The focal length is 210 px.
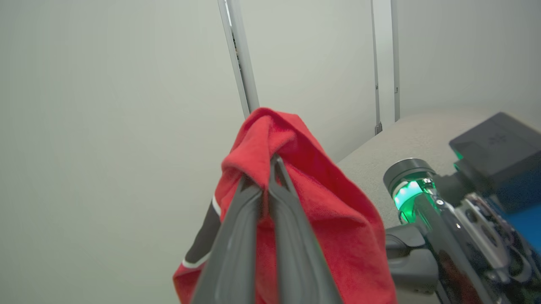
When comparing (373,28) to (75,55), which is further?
(373,28)

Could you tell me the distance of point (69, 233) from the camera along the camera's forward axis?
44.1 centimetres

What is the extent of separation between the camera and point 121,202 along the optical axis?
50.7 cm

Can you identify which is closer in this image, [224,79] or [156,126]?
[156,126]

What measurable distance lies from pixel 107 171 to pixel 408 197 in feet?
1.945

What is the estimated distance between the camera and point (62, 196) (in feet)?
1.406

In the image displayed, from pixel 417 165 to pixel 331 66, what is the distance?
97.0 cm

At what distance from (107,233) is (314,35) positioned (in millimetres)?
1027

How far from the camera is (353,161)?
683 mm

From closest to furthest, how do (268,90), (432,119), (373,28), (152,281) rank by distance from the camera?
1. (152,281)
2. (268,90)
3. (432,119)
4. (373,28)

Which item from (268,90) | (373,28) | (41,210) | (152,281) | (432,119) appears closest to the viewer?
(41,210)

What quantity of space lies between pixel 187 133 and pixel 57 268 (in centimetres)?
42.8

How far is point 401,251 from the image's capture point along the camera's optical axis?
133mm

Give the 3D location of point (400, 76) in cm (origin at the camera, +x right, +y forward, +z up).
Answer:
(72.2, 113.2, 39.1)

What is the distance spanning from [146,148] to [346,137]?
1.048m

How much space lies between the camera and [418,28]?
102.5 centimetres

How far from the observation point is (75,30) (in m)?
0.410

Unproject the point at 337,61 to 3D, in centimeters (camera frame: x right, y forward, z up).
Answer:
(34.7, 106.9, 44.1)

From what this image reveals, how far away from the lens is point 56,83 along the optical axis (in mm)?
402

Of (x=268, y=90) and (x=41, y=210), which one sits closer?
(x=41, y=210)

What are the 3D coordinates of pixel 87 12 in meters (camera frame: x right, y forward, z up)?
(-0.395, 0.419, 0.291)

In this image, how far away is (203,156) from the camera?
64.5 cm

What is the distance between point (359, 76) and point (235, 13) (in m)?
0.879
